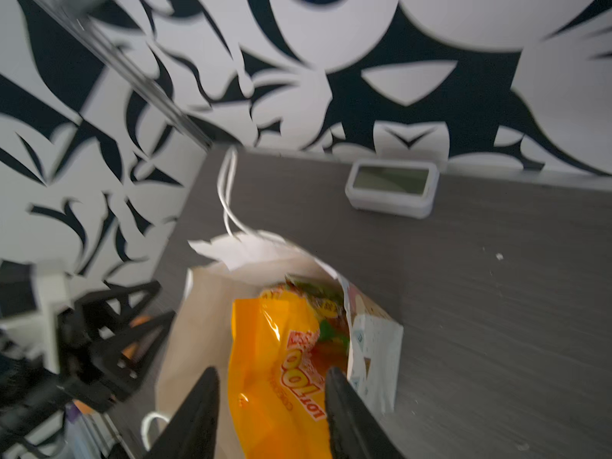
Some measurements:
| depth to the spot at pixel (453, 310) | 0.393 m. |
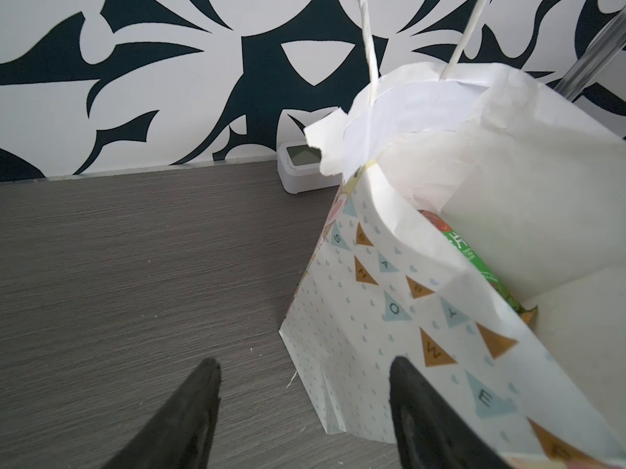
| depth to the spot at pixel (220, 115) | 0.421 m. |
